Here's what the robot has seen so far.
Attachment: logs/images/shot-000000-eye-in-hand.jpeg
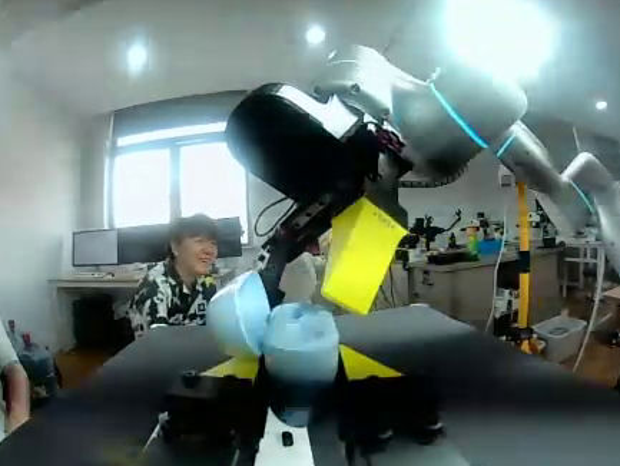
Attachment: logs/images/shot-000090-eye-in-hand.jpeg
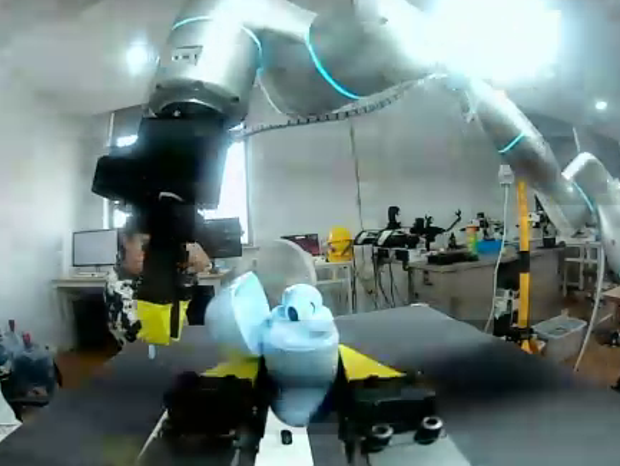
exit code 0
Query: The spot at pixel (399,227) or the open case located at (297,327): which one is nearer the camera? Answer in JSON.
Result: {"value": "open case located at (297,327)"}
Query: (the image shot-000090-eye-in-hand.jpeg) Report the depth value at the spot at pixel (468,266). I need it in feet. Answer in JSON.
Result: {"value_ft": 4.7}
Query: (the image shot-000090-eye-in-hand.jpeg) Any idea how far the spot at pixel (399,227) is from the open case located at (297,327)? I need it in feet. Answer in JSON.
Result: {"value_ft": 6.5}
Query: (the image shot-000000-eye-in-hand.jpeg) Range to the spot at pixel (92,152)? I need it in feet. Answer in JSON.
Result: {"value_ft": 8.3}
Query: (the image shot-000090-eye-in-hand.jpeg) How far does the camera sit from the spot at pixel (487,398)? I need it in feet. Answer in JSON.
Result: {"value_ft": 0.8}
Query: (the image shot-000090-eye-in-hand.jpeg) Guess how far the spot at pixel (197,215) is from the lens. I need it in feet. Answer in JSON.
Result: {"value_ft": 0.7}
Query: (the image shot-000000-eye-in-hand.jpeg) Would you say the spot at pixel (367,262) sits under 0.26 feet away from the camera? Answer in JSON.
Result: {"value": false}
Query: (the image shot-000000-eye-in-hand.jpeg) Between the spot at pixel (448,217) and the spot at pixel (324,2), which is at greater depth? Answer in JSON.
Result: {"value": "spot at pixel (448,217)"}
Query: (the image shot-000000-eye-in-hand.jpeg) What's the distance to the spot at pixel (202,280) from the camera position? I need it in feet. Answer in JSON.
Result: {"value_ft": 3.9}
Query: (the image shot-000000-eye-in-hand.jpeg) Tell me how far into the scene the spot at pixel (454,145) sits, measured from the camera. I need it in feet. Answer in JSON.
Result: {"value_ft": 0.9}
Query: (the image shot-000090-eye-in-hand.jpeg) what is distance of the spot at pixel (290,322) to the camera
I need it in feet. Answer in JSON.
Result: {"value_ft": 0.3}
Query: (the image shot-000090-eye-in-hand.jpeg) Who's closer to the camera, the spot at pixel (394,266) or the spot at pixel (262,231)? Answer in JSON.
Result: {"value": "spot at pixel (394,266)"}
